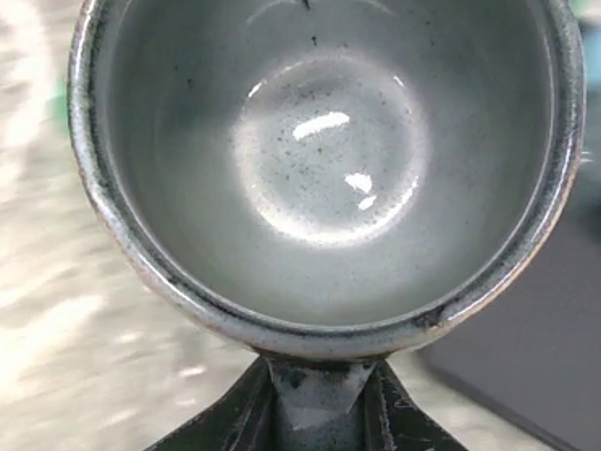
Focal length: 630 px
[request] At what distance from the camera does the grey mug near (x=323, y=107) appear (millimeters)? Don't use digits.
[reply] one hundred twenty-four millimetres
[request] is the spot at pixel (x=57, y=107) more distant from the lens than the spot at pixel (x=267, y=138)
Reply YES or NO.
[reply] YES
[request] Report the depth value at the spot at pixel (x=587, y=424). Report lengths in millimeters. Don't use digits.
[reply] four hundred sixty-four millimetres
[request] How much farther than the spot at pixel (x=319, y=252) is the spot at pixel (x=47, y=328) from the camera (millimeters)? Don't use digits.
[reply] two hundred forty-five millimetres
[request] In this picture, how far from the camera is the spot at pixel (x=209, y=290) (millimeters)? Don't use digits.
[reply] one hundred millimetres
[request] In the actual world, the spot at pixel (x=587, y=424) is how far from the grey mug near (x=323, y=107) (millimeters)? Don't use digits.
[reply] four hundred forty-two millimetres
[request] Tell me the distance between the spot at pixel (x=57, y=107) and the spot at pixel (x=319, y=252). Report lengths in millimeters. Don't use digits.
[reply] three hundred twenty-five millimetres
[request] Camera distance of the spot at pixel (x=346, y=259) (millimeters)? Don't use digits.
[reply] one hundred eighteen millimetres
